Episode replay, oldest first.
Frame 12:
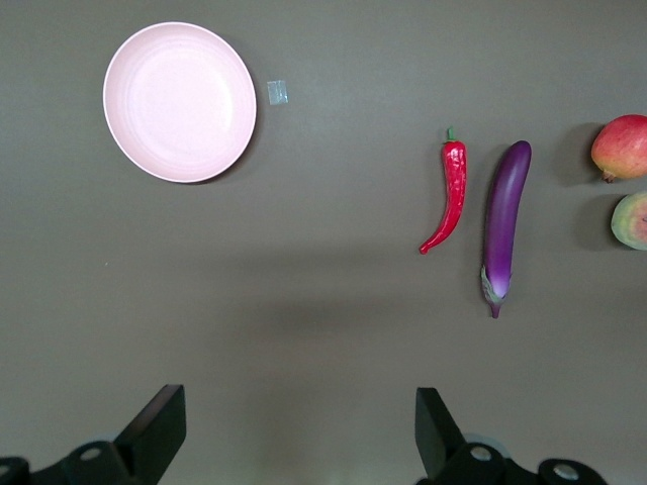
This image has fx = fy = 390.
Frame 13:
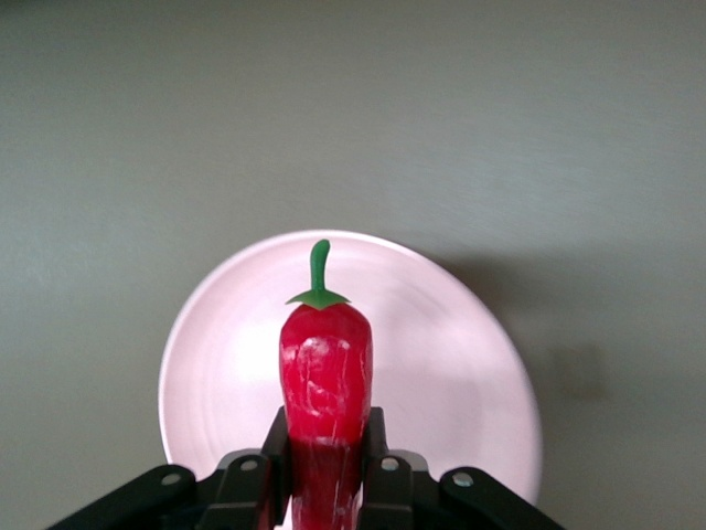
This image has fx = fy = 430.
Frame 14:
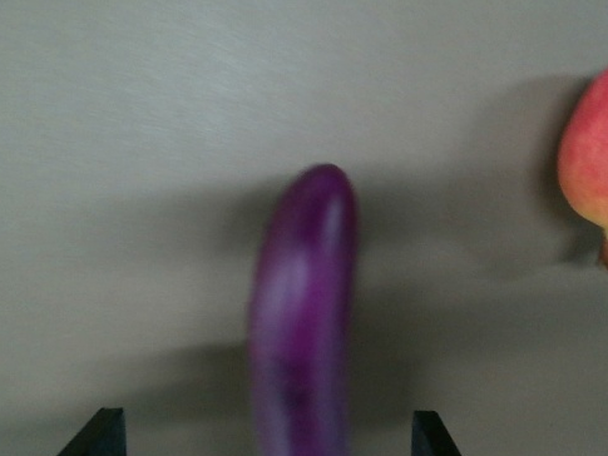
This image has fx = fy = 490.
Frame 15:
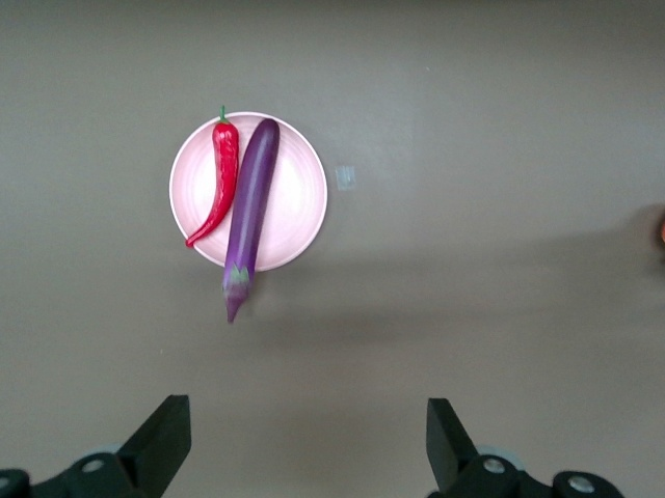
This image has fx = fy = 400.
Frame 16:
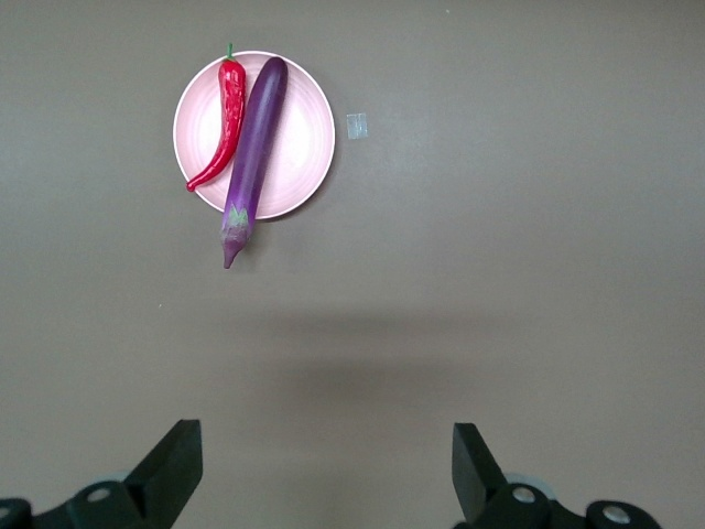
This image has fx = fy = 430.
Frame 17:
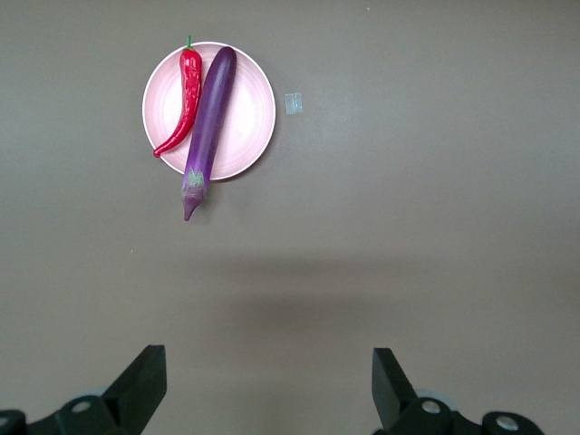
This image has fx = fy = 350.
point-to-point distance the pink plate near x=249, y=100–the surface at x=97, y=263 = 365 mm.
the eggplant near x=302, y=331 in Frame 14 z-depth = 182 mm.
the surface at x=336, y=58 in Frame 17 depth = 522 mm.
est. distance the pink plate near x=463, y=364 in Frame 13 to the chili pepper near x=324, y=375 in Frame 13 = 110 mm.
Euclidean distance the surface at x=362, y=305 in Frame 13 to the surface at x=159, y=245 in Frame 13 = 139 mm.
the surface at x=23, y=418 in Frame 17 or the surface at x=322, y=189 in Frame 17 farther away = The surface at x=322, y=189 in Frame 17.
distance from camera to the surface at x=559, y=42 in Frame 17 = 504 mm.
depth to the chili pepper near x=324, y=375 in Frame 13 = 121 mm.
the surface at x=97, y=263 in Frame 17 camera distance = 579 mm.
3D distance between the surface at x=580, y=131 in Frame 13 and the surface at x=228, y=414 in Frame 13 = 238 mm.
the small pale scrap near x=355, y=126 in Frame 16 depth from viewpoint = 534 mm.
